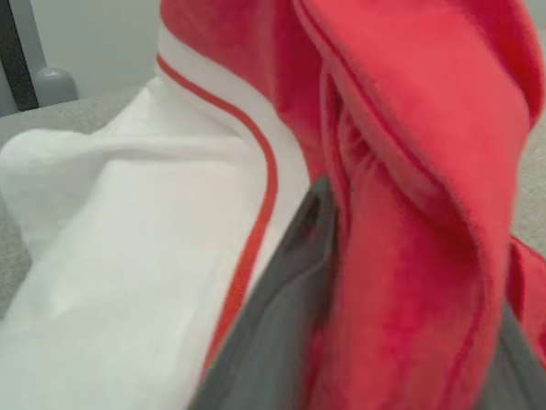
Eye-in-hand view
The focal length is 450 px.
[request] What is the distance between the camera and the spot at (36, 238)? Report lengths in inches.
[reply] 6.4 in
[request] Say how far the spot at (44, 181) is from the spot at (222, 24). Report lengths in inches.
[reply] 3.0 in
[request] Find the distance between the spot at (185, 89) and the camera. Report lengths in inches.
[reply] 5.8 in
